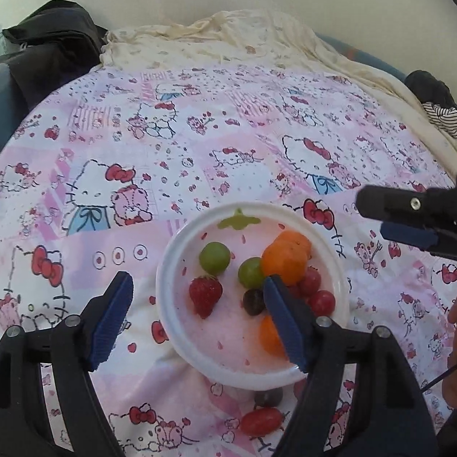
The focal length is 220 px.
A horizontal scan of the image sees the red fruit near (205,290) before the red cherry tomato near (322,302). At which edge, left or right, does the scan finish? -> Right
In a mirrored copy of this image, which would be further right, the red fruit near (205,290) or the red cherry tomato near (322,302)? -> The red fruit
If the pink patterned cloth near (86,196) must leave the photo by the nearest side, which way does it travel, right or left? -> Left
